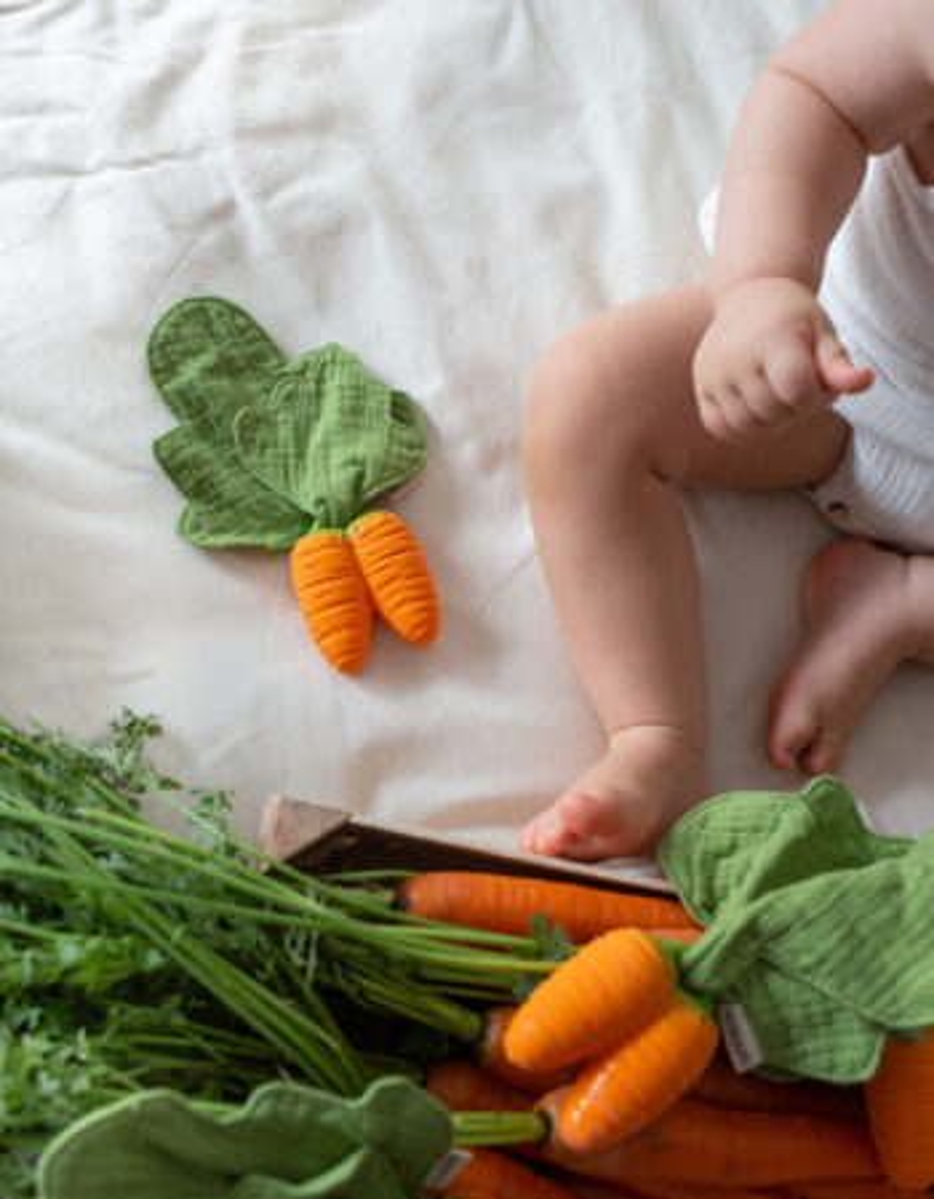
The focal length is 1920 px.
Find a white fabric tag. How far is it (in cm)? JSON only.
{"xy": [740, 1037], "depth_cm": 66.8}
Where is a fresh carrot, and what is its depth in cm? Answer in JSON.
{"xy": [721, 1149], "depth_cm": 67.5}
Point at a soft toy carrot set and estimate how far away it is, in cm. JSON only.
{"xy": [297, 471], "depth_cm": 83.6}
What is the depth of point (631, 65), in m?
0.97
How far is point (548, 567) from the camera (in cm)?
82.9
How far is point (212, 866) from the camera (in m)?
0.66
